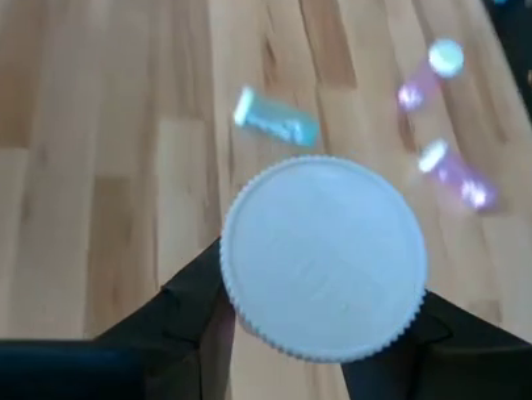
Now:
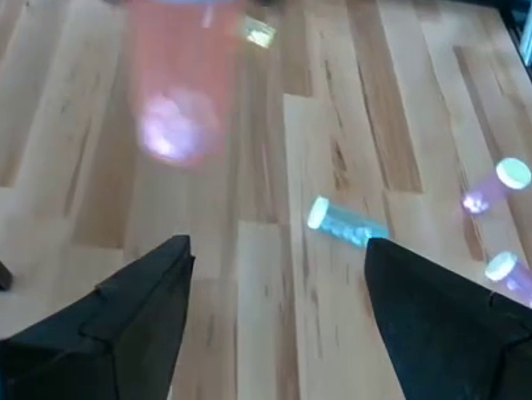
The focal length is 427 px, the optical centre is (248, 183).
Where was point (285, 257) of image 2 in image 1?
[210, 152]
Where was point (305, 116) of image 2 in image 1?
[232, 10]
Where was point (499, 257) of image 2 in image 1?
[431, 144]
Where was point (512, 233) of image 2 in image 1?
[446, 123]
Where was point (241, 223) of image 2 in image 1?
[161, 119]
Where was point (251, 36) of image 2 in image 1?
out of view
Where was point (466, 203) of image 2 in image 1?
[401, 95]
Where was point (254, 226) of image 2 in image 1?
[176, 123]
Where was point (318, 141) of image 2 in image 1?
[246, 36]
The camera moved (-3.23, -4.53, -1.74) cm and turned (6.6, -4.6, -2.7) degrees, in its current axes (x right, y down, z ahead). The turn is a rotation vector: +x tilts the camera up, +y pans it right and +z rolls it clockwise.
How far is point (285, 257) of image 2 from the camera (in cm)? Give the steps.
Same point in image 1: (210, 152)
Lens distortion: small
Without the rotation = (210, 152) rotated by (-6.6, 4.6, 2.7) degrees = (245, 200)
Shift in y = 200 - 257 = -57 px
Pixels from centre = 200 - 183 = 17 px
Depth = (focal length * move down - pixels from centre * move ahead) / shift = (427 * (-4.53) - 17 * (-1.74)) / (-57) = (-1934.31 - (-29.58)) / (-57) = -1904.73 / (-57) = 33.4 cm
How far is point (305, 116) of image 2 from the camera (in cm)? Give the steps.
Same point in image 1: (232, 10)
Lens distortion: small
Without the rotation = (232, 10) rotated by (-6.6, 4.6, 2.7) degrees = (273, 65)
Shift in y = 65 - 116 = -51 px
Pixels from centre = 65 - 183 = -118 px
Depth = (focal length * move down - pixels from centre * move ahead) / shift = (427 * (-4.53) - (-118) * (-1.74)) / (-51) = (-1934.31 - 205.32) / (-51) = -2139.63 / (-51) = 42.0 cm
